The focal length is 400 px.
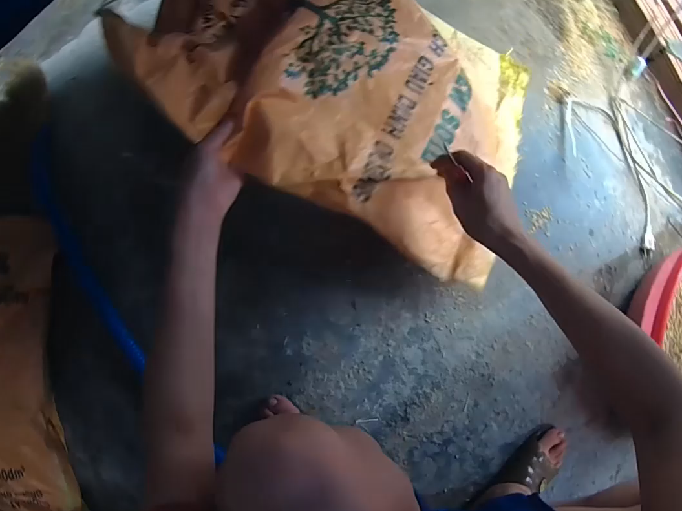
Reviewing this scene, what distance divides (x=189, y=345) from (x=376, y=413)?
0.314 m

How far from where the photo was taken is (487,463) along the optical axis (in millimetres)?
551

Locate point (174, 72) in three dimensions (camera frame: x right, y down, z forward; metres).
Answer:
(-0.185, -0.193, 0.365)

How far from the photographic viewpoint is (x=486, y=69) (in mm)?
554

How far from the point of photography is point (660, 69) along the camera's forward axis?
0.570m

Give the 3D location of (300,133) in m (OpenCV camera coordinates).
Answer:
(-0.047, -0.132, 0.420)

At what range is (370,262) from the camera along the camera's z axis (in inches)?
21.82

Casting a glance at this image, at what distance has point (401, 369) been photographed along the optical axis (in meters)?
0.551

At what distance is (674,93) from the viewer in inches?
22.02

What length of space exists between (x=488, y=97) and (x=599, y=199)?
273mm

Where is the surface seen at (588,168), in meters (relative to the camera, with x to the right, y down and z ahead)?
(0.424, -0.162, 0.585)

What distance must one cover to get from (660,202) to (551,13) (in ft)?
1.450

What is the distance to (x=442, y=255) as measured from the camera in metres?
0.491

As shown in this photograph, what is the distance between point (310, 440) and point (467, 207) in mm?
268

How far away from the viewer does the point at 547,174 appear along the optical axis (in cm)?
58.0

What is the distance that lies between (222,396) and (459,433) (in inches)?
14.04

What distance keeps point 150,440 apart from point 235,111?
335 millimetres

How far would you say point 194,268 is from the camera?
36.5 centimetres
